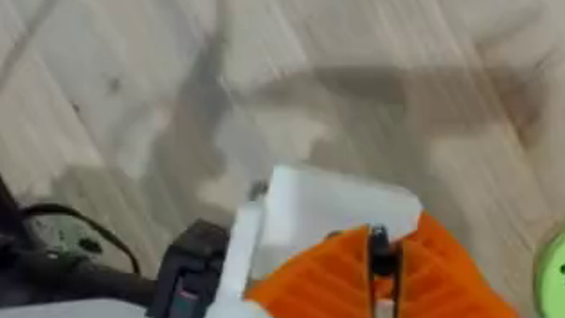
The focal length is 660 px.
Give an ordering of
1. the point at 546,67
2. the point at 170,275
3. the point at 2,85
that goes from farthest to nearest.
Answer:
the point at 2,85
the point at 546,67
the point at 170,275

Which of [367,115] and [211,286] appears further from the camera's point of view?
[367,115]

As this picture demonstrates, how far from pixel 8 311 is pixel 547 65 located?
0.32 m

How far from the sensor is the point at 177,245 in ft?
0.71

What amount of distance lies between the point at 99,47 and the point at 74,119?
45mm

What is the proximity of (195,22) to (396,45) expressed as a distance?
0.388ft

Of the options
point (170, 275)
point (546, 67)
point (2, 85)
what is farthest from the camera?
point (2, 85)

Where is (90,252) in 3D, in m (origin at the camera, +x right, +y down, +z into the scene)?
(-0.116, 0.058, 0.420)

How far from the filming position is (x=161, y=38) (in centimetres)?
40.4

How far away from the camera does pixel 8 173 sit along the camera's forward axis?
421 mm

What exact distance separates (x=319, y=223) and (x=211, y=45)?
20.5 centimetres

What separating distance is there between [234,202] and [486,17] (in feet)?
0.61

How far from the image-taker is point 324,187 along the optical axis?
8.86 inches

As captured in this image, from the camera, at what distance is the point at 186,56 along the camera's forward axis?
0.40 m

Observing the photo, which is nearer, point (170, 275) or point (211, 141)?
point (170, 275)

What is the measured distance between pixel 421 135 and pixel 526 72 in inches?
2.86

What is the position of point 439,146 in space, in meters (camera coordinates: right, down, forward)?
(0.095, -0.008, 0.392)

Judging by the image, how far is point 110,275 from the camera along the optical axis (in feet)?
0.77

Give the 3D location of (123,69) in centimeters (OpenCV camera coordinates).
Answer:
(-9.2, -5.2, 40.8)

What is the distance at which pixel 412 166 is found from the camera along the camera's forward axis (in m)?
0.40

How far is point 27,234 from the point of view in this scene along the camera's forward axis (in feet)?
1.37

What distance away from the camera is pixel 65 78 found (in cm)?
41.2

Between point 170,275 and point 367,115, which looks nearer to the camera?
point 170,275
